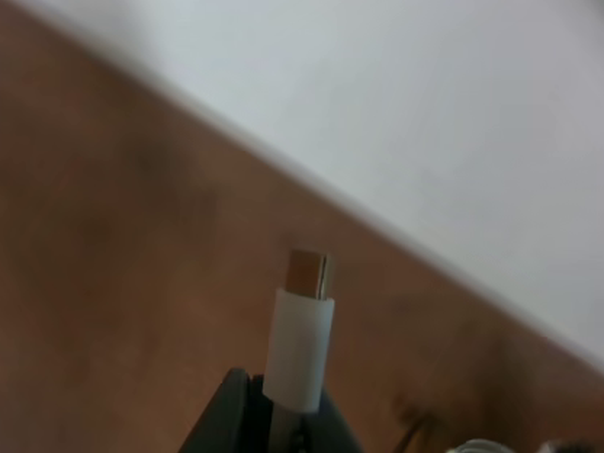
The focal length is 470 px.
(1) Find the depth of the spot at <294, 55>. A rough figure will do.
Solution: ~48 centimetres
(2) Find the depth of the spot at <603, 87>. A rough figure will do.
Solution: ~44 centimetres
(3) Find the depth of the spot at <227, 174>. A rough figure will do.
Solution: ~54 centimetres
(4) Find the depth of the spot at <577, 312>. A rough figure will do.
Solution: ~80 centimetres
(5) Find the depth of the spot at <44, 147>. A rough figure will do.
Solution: ~43 centimetres
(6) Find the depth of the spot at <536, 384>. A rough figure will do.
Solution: ~78 centimetres
